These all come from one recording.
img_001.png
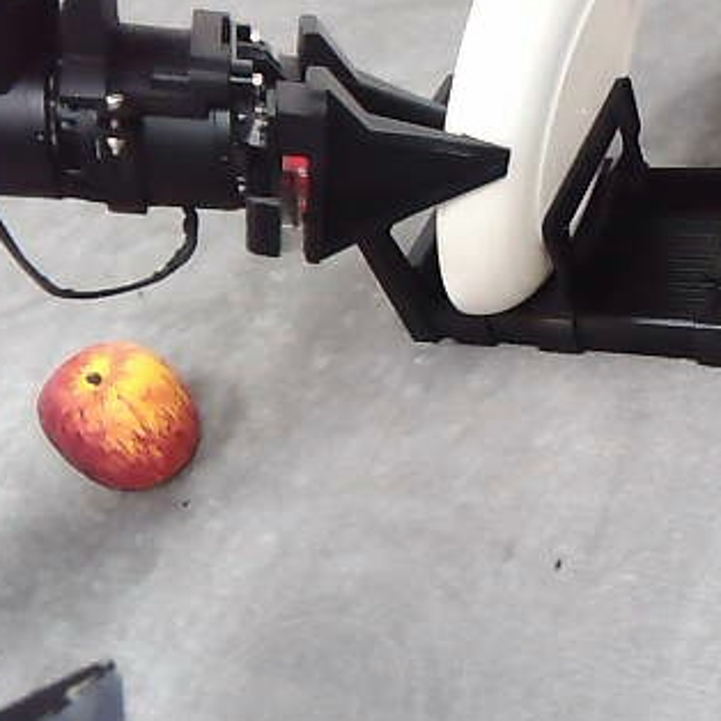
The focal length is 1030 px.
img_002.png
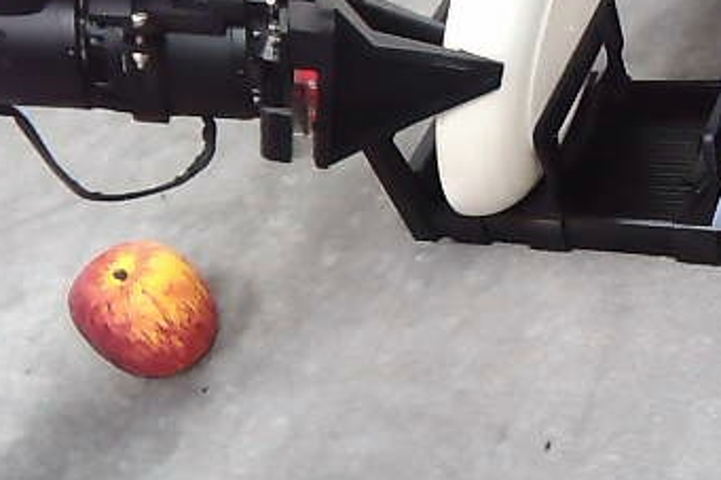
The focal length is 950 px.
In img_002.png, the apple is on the left.
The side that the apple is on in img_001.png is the left.
